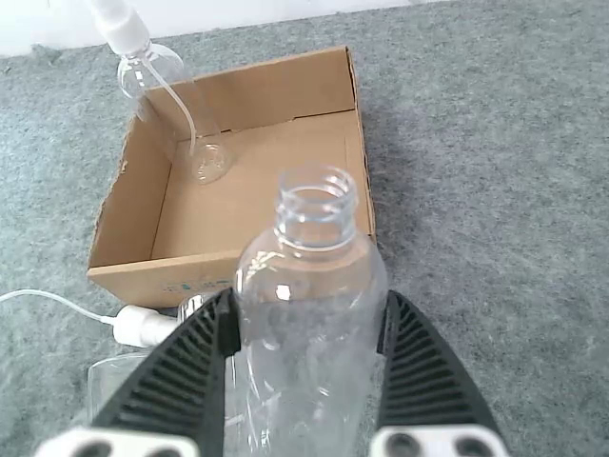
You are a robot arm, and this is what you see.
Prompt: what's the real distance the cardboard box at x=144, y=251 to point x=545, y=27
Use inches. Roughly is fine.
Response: 18 inches

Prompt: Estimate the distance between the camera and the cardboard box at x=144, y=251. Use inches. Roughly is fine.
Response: 15 inches

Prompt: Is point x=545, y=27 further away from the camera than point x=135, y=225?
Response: yes

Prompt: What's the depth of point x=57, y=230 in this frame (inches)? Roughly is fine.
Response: 16 inches

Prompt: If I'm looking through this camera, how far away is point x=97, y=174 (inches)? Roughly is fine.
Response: 18 inches

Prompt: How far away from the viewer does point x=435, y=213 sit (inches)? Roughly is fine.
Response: 14 inches

